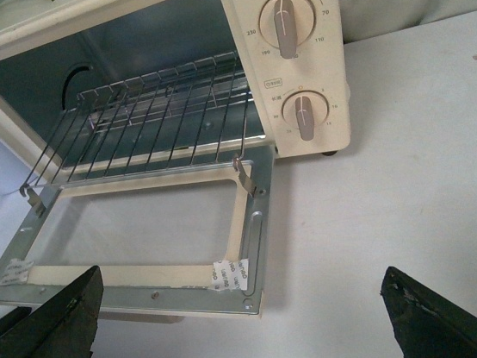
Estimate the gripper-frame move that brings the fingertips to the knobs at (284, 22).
3.8 cm to the right, 5.8 cm up, 15.6 cm forward
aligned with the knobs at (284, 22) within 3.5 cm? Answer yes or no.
No
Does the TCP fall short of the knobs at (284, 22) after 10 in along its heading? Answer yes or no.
No
